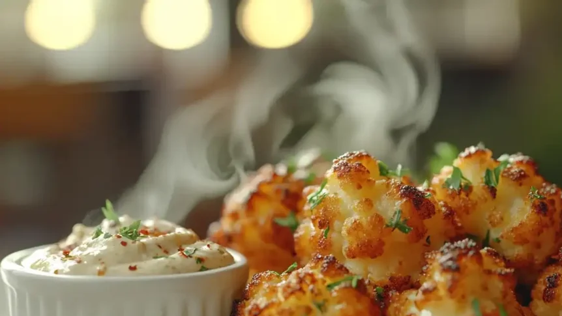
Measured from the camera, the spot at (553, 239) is 14.4 in away.
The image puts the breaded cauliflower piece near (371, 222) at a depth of 13.6 in.
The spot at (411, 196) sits 13.7 in from the camera.
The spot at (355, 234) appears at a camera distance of 13.7 in.
